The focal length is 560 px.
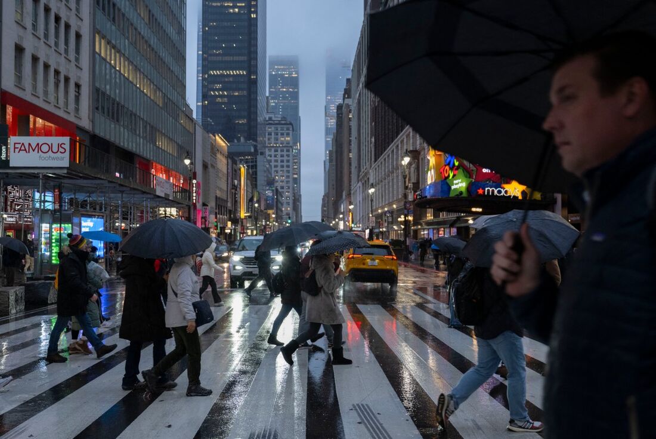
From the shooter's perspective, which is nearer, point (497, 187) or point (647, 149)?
point (647, 149)

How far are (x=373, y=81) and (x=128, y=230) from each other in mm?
36258

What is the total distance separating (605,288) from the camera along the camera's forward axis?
144cm

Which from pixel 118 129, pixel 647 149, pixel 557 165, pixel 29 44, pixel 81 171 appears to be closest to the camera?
pixel 647 149

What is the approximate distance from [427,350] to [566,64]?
851 centimetres

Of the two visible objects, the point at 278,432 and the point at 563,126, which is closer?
the point at 563,126

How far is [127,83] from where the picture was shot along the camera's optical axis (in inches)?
1934

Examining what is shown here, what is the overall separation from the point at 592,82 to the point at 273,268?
68.4 ft

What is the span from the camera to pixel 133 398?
6.80 m

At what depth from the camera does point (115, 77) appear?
46375 millimetres

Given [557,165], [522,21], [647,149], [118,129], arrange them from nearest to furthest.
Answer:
1. [647,149]
2. [522,21]
3. [557,165]
4. [118,129]

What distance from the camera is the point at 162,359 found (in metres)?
7.10

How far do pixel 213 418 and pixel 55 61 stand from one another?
122 feet

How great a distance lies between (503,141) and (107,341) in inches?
377

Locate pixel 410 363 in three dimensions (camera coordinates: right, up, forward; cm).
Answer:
(127, -222, 870)

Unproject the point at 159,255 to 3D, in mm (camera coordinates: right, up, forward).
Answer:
(-1988, -422, 6664)

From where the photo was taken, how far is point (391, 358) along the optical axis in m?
9.11

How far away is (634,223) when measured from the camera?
141 cm

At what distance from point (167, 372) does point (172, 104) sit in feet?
197

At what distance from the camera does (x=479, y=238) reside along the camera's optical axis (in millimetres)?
5680

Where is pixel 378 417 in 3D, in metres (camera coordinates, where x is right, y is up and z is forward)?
(0.54, -2.10, 5.99)

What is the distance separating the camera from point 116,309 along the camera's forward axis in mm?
15391

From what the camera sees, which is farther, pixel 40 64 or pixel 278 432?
pixel 40 64
